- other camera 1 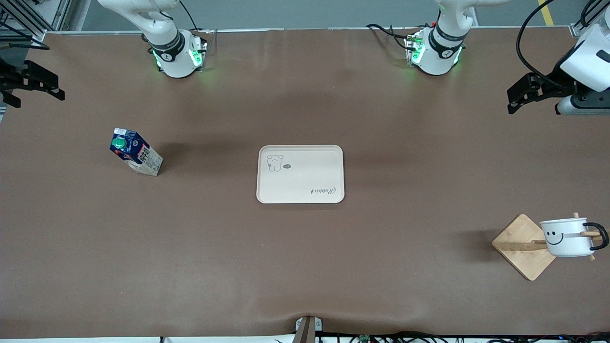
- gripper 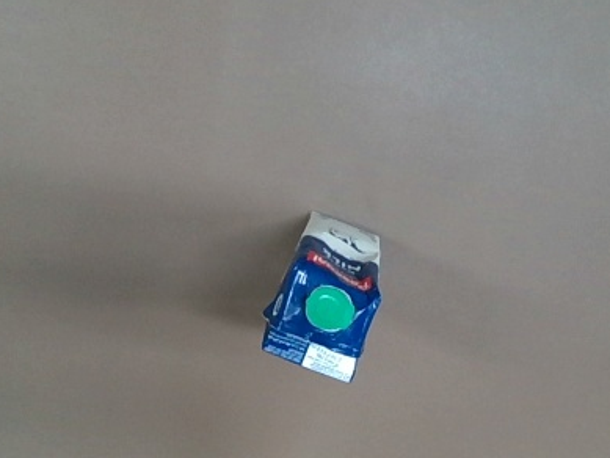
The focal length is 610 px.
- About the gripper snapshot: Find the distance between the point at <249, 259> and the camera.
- 64.3 cm
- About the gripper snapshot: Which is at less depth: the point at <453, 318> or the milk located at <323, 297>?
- the milk located at <323, 297>
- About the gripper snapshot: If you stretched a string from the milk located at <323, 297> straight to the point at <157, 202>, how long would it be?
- 27.2 cm
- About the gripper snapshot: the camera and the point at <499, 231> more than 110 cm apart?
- no
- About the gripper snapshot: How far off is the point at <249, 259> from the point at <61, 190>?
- 20.9 cm
